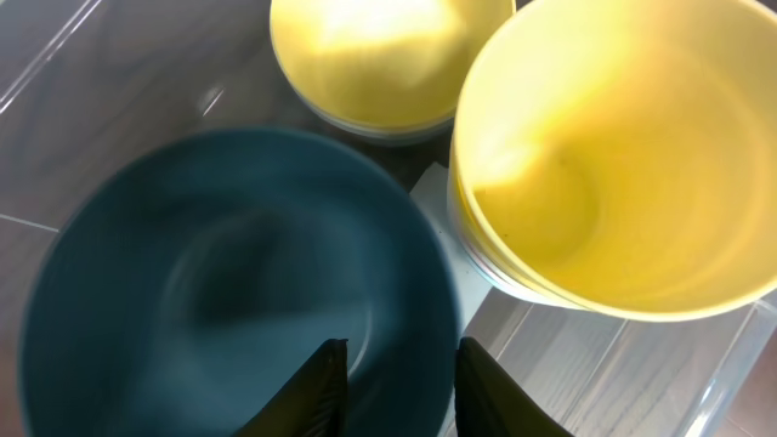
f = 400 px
> How would the gripper need to translate, in its own coordinates, for its tips to touch the yellow bowl @ (613, 157) (millimetres)?
Right by 83 mm; up by 29 mm; forward by 71 mm.
